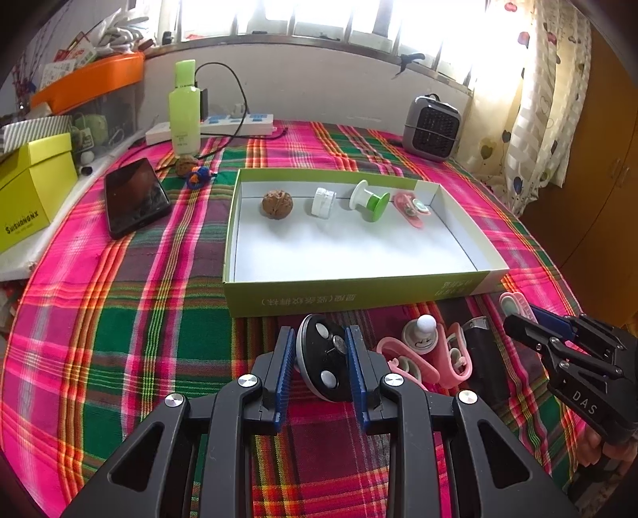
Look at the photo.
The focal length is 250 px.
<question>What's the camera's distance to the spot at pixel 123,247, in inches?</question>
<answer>6.9</answer>
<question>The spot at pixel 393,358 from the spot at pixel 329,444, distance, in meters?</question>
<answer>0.067</answer>
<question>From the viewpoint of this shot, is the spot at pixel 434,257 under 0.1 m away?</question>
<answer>nope</answer>
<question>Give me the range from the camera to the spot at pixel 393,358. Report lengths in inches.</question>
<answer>5.7</answer>
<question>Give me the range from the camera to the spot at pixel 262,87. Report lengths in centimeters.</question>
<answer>46.9</answer>
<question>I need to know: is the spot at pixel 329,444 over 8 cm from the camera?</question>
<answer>yep</answer>
